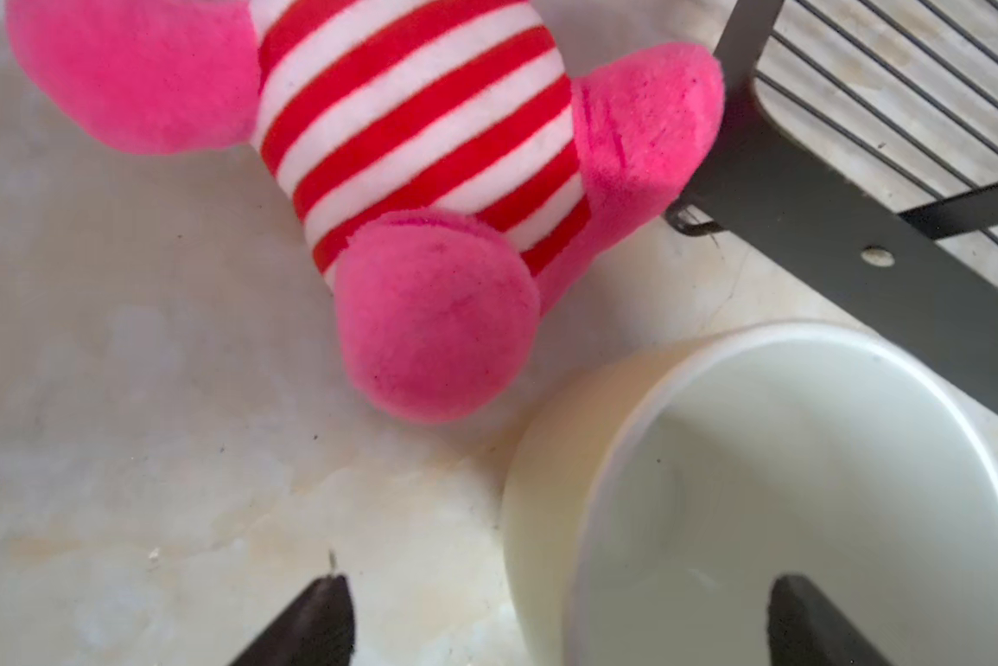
Question: What depth would a depth sensor at the camera report for the rack located at [975, 341] (cm)? Roughly is fine.
Answer: 17cm

Question: Should the end effector go left or right so it's aligned with the rack located at [975, 341]?
Answer: right

